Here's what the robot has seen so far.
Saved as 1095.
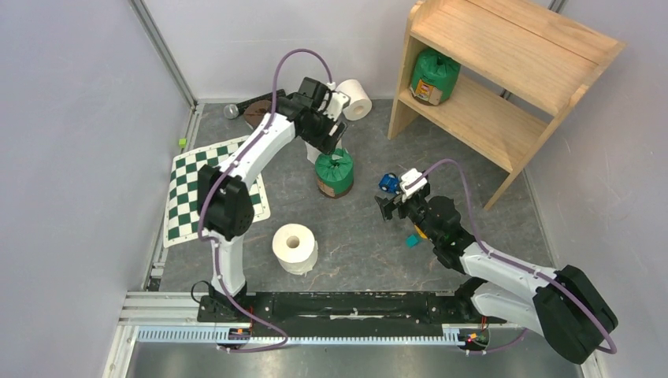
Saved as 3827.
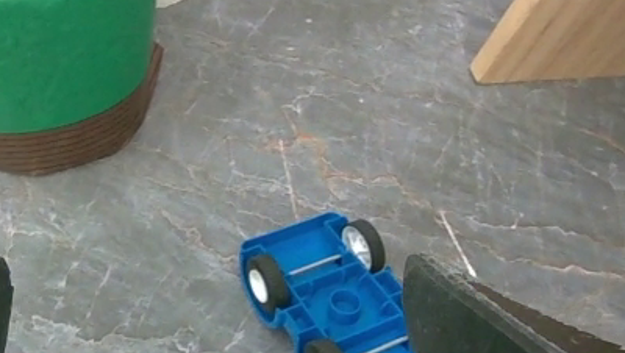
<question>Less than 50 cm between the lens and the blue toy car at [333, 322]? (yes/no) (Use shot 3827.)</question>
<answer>Yes</answer>
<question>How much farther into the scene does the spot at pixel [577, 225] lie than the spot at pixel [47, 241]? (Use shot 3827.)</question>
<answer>8.8 cm more distance.</answer>
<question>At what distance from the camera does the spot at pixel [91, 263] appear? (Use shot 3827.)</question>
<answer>28.8 cm.</answer>
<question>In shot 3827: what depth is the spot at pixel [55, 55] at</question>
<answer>The camera is 24.2 cm from the spot at pixel [55, 55].</answer>
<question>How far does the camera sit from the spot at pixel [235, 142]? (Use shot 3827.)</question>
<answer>Approximately 34.4 cm.</answer>
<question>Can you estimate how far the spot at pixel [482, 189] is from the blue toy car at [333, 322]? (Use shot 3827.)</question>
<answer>Just about 13.3 cm.</answer>
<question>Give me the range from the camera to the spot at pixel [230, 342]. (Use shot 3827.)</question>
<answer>28.6 cm or so.</answer>
